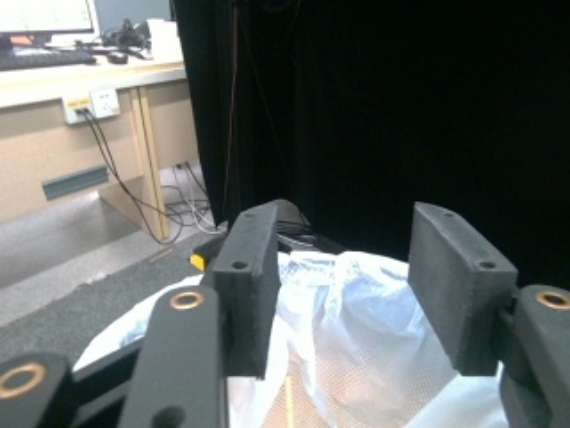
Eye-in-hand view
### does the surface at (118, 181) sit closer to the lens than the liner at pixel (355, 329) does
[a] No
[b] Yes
[a] No

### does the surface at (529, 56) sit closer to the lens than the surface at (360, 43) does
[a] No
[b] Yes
[b] Yes

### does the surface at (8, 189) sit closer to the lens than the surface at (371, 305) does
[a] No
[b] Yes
[a] No

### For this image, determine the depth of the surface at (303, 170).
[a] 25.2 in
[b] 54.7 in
[b] 54.7 in

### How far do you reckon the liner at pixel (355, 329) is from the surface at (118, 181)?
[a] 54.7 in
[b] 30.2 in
[a] 54.7 in

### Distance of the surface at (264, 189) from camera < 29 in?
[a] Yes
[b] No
[b] No

